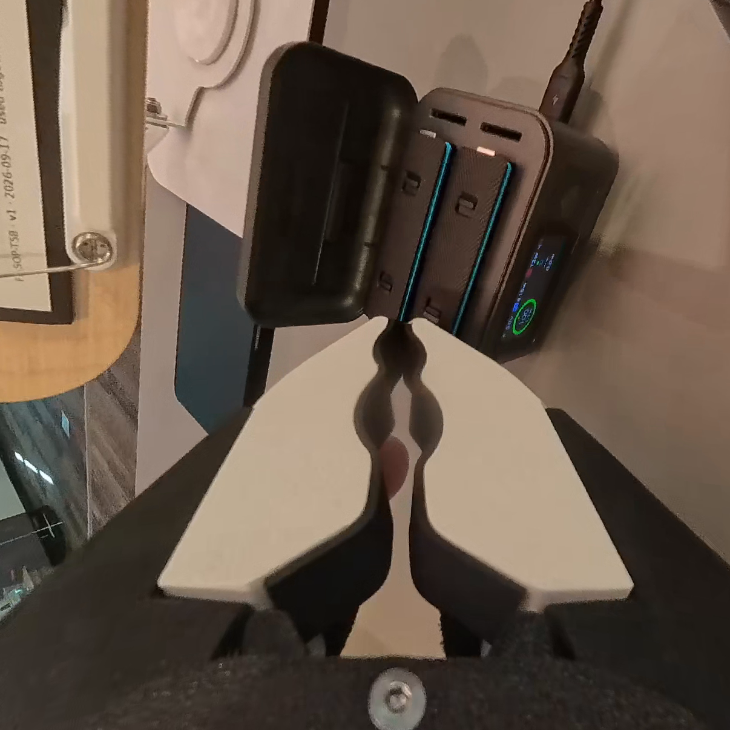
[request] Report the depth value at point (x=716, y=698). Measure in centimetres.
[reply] Approximately 5.0 cm.
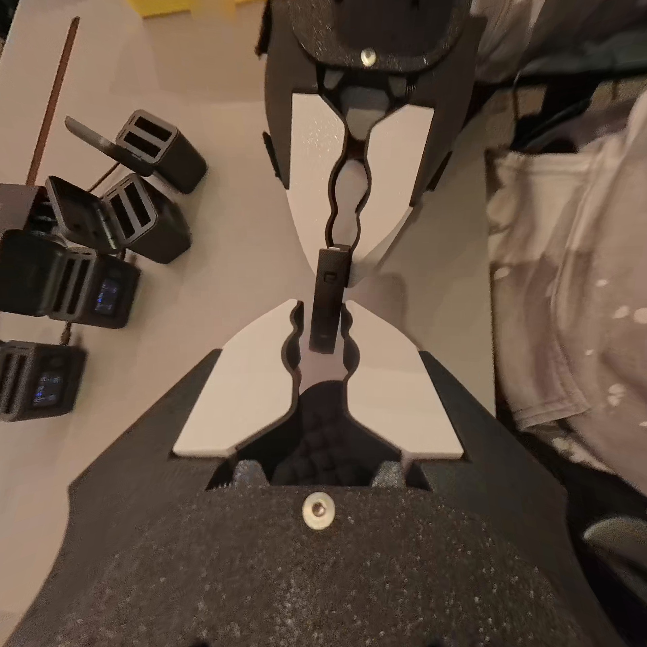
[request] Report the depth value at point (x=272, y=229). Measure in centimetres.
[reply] Approximately 28.3 cm.
